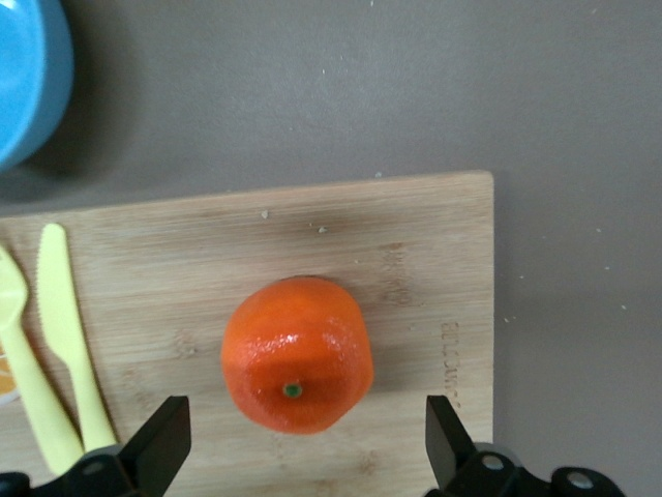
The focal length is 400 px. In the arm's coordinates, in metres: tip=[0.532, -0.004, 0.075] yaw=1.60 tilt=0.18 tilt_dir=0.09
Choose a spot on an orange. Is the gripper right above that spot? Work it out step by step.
Orange: pixel (295, 352)
Where the gripper would land: (310, 391)
Gap right in the picture: about -0.007 m
Gap up in the picture: about 0.017 m
Picture right, in the arm's axes = (cos(yaw), sin(yaw)) = (cos(1.60), sin(1.60)) = (-0.029, 1.000)
Picture up, in the arm's axes = (-sin(yaw), cos(yaw)) = (-1.000, -0.029)
Move = gap right * picture right + gap up * picture up = -0.007 * (-0.029, 1.000) + 0.017 * (-1.000, -0.029) = (-0.017, -0.007) m
New position = tip + move = (0.532, -0.004) + (-0.017, -0.007) = (0.515, -0.011) m
Length of the move = sqrt((-0.017)^2 + (-0.007)^2) = 0.018 m
Lined up (within 0.02 m)? 0.018 < 0.02, so yes
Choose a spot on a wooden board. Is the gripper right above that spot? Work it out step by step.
Wooden board: pixel (163, 269)
Where the gripper would land: (310, 391)
Gap right in the picture: about -0.081 m
Gap up in the picture: about 0.039 m
Picture right, in the arm's axes = (cos(yaw), sin(yaw)) = (cos(1.60), sin(1.60)) = (-0.029, 1.000)
Picture up, in the arm's axes = (-sin(yaw), cos(yaw)) = (-1.000, -0.029)
Move = gap right * picture right + gap up * picture up = -0.081 * (-0.029, 1.000) + 0.039 * (-1.000, -0.029) = (-0.037, -0.082) m
New position = tip + move = (0.532, -0.004) + (-0.037, -0.082) = (0.495, -0.086) m
Length of the move = sqrt((-0.037)^2 + (-0.082)^2) = 0.090 m
Lined up (within 0.02 m)? 0.090 >= 0.02, so no
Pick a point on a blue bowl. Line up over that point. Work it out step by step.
Blue bowl: pixel (39, 18)
Where the gripper would land: (310, 391)
Gap right in the picture: about -0.097 m
Gap up in the picture: about 0.152 m
Picture right, in the arm's axes = (cos(yaw), sin(yaw)) = (cos(1.60), sin(1.60)) = (-0.029, 1.000)
Picture up, in the arm's axes = (-sin(yaw), cos(yaw)) = (-1.000, -0.029)
Move = gap right * picture right + gap up * picture up = -0.097 * (-0.029, 1.000) + 0.152 * (-1.000, -0.029) = (-0.149, -0.101) m
New position = tip + move = (0.532, -0.004) + (-0.149, -0.101) = (0.383, -0.105) m
Length of the move = sqrt((-0.149)^2 + (-0.101)^2) = 0.180 m
Lined up to begin with (within 0.02 m)? 0.180 >= 0.02, so no
